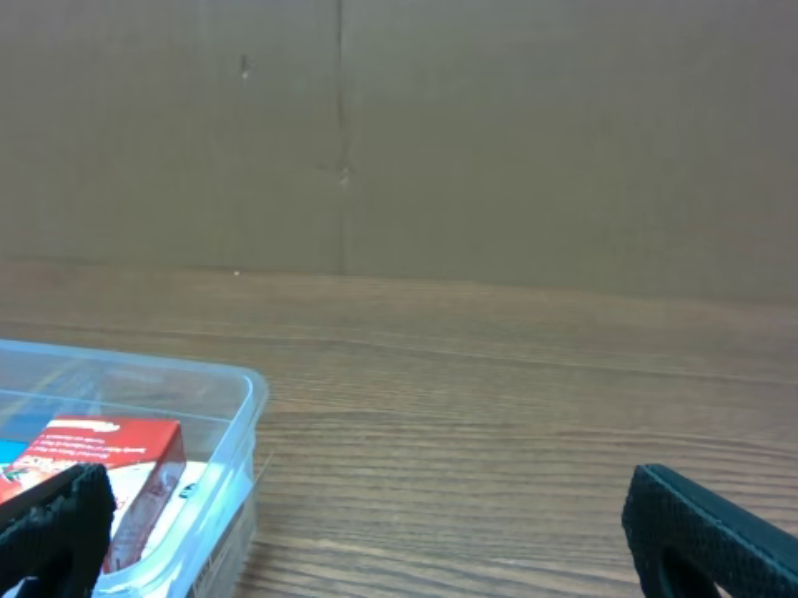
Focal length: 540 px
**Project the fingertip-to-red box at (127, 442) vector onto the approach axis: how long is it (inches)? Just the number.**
5.7

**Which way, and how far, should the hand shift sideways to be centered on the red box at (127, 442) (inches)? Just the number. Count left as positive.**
4.7

